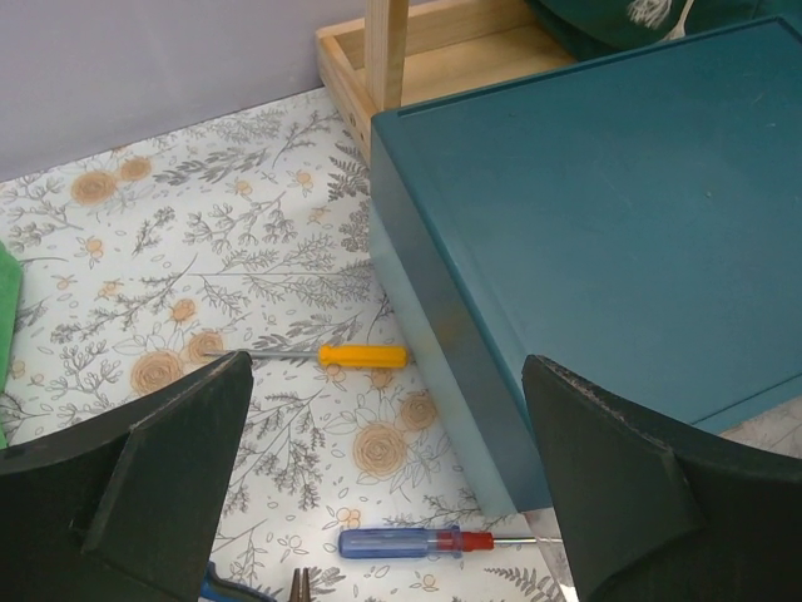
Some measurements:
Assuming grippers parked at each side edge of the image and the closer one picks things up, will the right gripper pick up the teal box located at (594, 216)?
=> Yes.
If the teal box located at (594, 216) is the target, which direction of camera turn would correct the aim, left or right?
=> Right.
